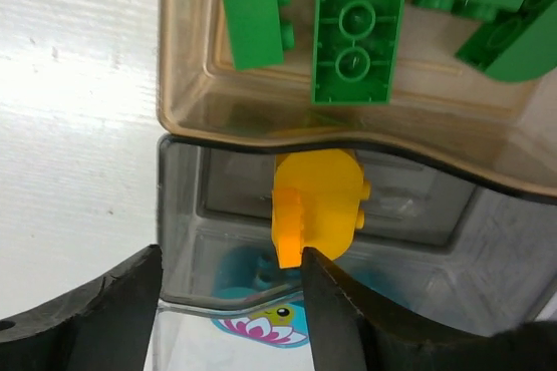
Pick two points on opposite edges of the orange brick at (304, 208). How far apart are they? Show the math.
Real size: about 4.0 cm
Opposite edges: (272, 208), (361, 208)
Size in pixels = 361 - 272 = 89 px
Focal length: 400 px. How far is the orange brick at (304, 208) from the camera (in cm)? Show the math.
Depth = focal length * real size / size in pixels = 400 * 4.0 / 89 = 18.0 cm
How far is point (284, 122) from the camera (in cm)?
15.6
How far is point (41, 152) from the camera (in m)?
0.21
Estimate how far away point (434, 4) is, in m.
0.14
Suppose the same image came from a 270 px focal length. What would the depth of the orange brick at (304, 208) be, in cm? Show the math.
Depth = focal length * real size / size in pixels = 270 * 4.0 / 89 = 12.1 cm
